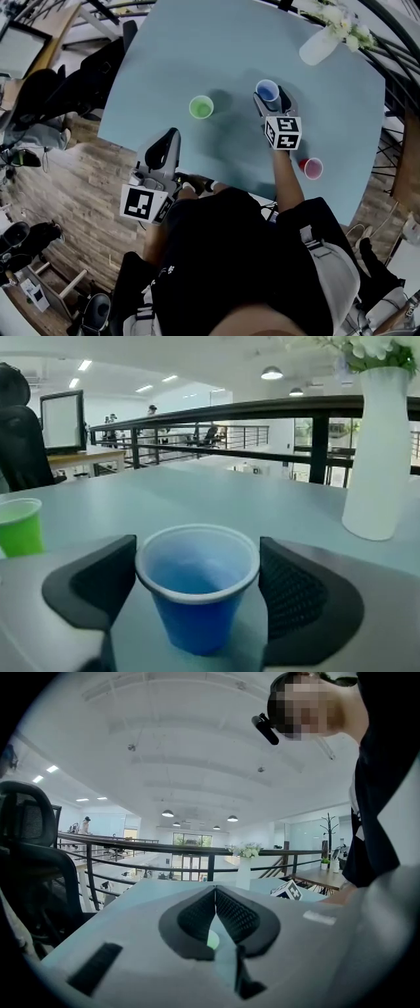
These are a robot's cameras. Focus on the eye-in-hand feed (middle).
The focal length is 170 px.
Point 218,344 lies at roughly 3.50 m from the camera.
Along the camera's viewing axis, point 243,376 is 4.84 m out.
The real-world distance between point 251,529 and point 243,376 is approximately 6.43 m.
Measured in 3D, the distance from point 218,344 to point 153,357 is 2.22 m.
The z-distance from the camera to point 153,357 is 2.63 m.
